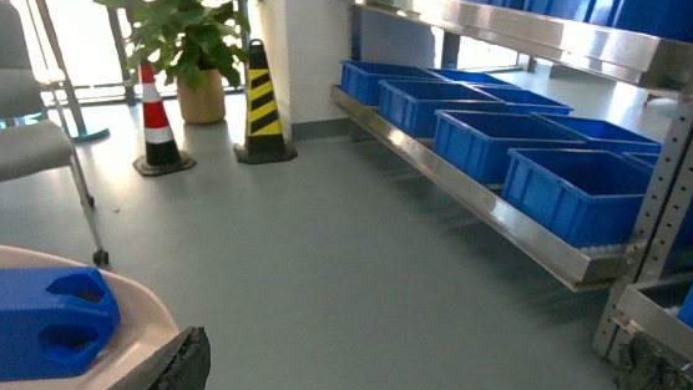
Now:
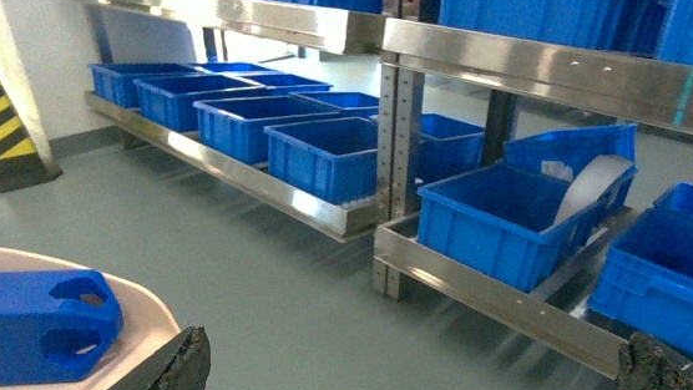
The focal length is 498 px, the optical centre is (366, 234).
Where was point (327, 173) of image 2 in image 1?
[573, 212]
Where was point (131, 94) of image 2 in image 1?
[373, 92]
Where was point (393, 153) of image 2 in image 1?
[664, 206]
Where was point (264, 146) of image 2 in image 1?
[503, 168]
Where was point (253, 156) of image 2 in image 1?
[488, 176]
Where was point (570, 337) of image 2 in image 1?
out of view
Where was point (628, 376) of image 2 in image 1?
on the gripper
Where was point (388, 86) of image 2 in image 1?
[681, 129]
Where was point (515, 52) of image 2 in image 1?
out of view
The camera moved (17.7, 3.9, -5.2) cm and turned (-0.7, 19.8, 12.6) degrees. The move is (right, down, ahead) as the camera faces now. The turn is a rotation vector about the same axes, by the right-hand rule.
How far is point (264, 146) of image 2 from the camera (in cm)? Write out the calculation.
Match in image 1: (503, 168)
Lens distortion: small
Corrected for the turn = (503, 168) rotated by (0.7, -19.8, -12.6) degrees = (311, 155)
Disparity in x = 311 − 264 = 47 px
Pixels from centre = 311 − 366 = -55 px
Depth = (focal length × move right − pixels from centre × move ahead) / disparity = (498 × 17.7 − (-55) × (-5.2)) / 47 = (8814.6 − 286) / 47 = 8528.6 / 47 = 181.5 cm
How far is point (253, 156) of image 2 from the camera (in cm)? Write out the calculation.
Match in image 1: (488, 176)
Lens distortion: small
Corrected for the turn = (488, 176) rotated by (0.7, -19.8, -12.6) degrees = (299, 165)
Disparity in x = 299 − 253 = 46 px
Pixels from centre = 299 − 366 = -67 px
Depth = (focal length × move right − pixels from centre × move ahead) / disparity = (498 × 17.7 − (-67) × (-5.2)) / 46 = (8814.6 − 348.4) / 46 = 8466.2 / 46 = 184.0 cm
